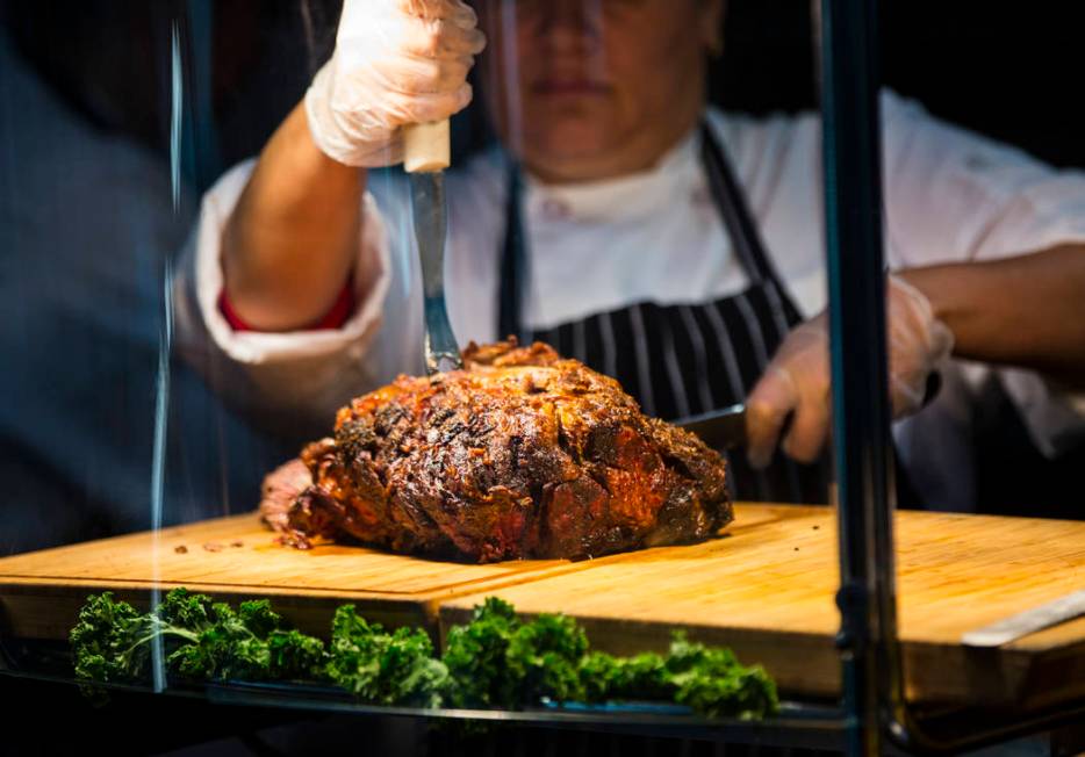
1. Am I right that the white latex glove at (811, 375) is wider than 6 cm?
yes
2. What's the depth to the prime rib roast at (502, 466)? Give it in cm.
It's 154.8 cm away.
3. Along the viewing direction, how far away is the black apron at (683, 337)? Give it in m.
Roughly 2.143 m.
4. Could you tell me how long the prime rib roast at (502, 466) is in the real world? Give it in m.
About 0.316 m.
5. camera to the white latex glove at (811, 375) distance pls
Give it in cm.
187.5 cm.
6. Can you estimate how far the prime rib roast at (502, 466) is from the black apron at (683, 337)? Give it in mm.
~624 mm
